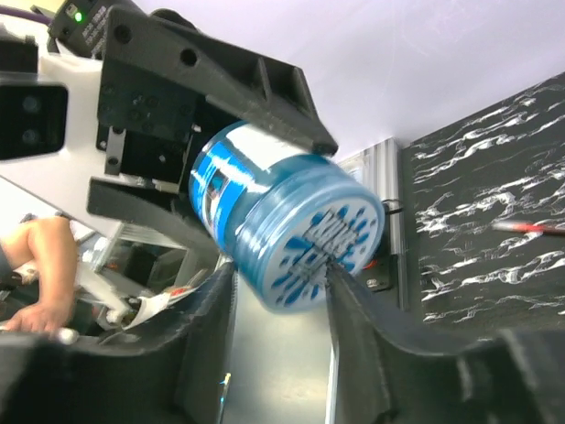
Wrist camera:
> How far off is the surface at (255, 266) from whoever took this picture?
It's 131 mm away.
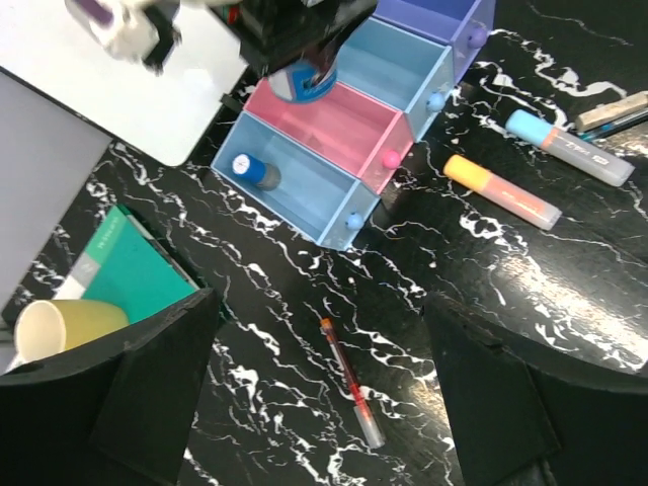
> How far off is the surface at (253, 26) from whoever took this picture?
It's 212 mm away.
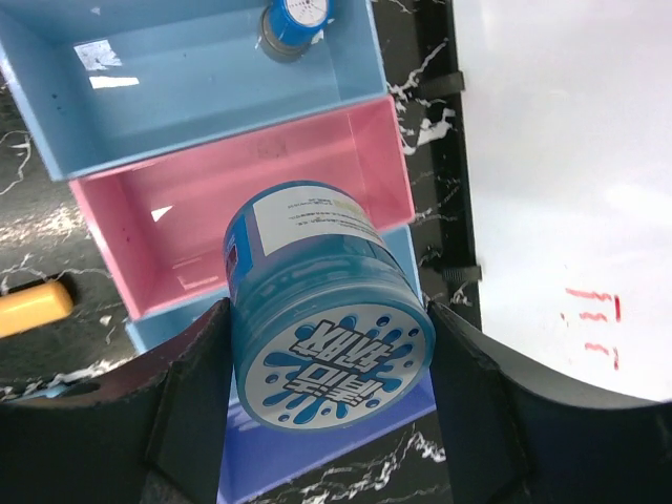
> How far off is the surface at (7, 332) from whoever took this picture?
It's 247 mm away.
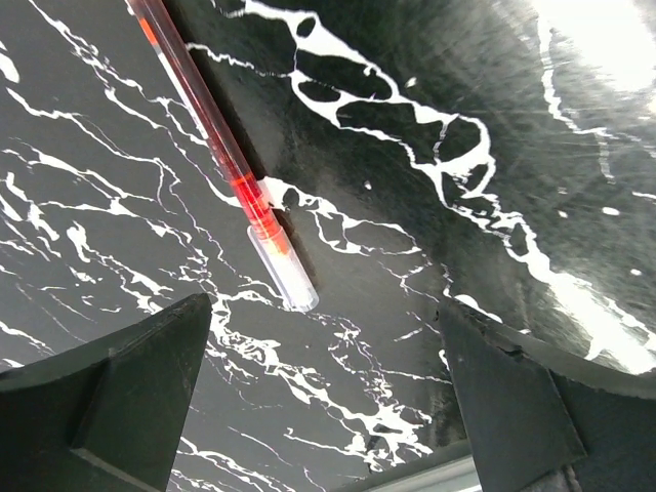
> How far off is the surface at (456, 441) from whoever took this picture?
It's 230 mm away.
